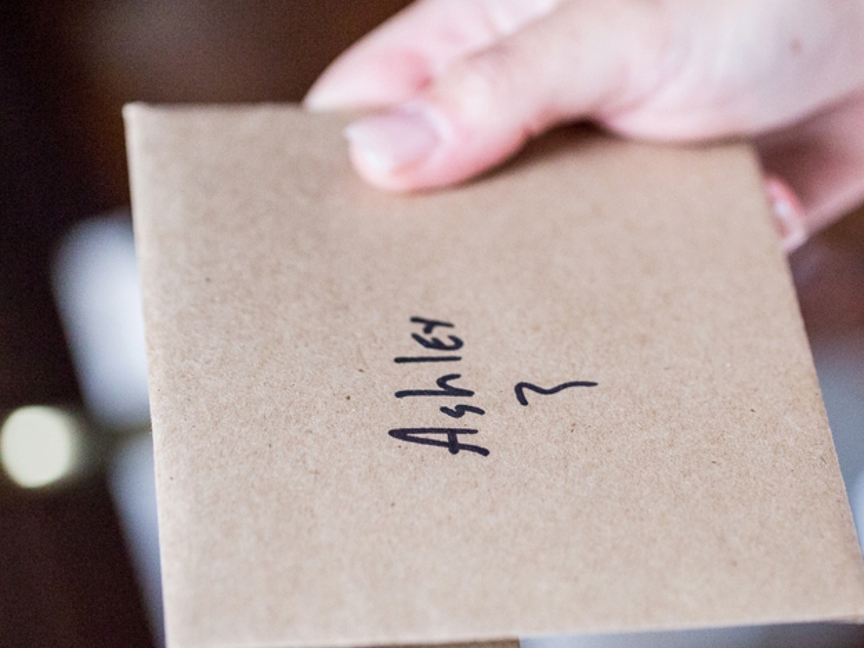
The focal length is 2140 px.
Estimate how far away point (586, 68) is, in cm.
45.0
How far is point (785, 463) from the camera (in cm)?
38.5
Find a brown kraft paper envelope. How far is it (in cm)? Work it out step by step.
Location: (472, 397)
Endpoints: (147, 343), (837, 470)
Apparent span = √((837 − 147)² + (470 − 343)²) = 702 px
Physical span ≈ 12.6 cm
Depth = focal length × physical span ÷ apparent span = 2140 × 12.6 ÷ 702 = 38.4 cm
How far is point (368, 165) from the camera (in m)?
0.422
